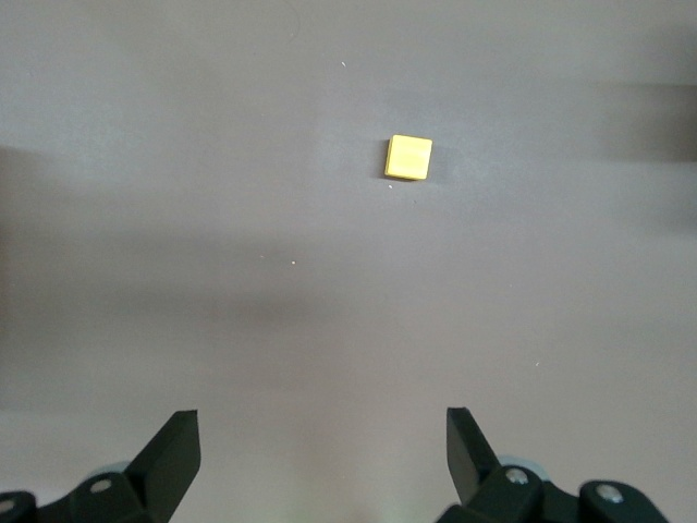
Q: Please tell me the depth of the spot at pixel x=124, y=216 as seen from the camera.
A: Approximately 588 millimeters.
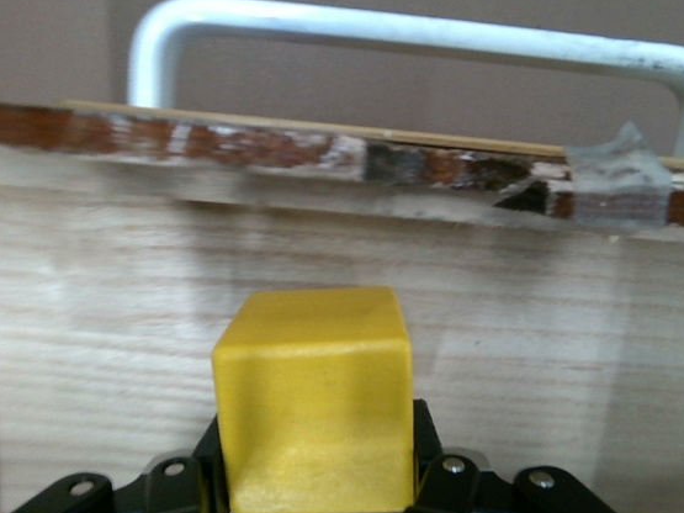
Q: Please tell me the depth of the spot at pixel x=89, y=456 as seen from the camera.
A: Approximately 183 millimeters.
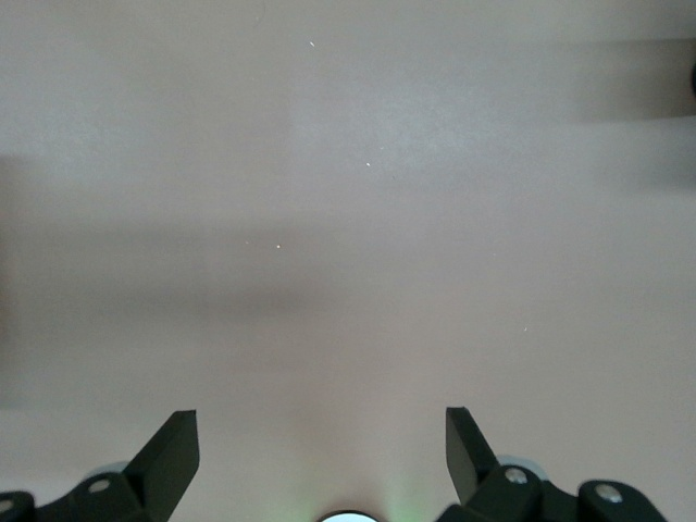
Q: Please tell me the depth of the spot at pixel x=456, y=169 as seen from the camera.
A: Approximately 585 millimeters.
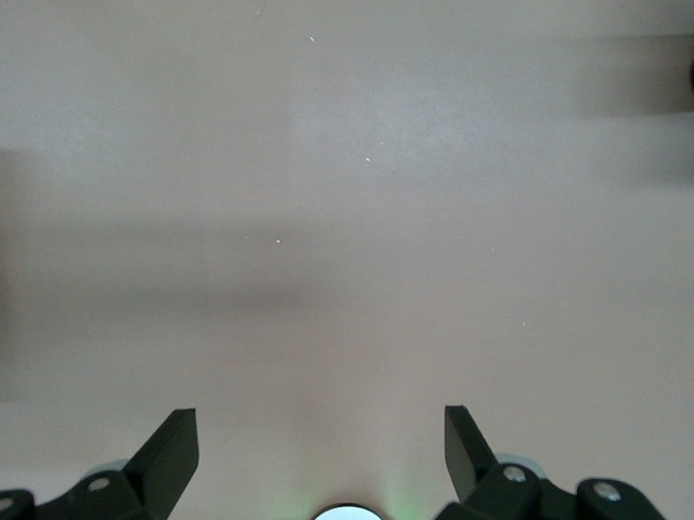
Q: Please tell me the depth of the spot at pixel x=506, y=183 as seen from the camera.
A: Approximately 592 millimeters.
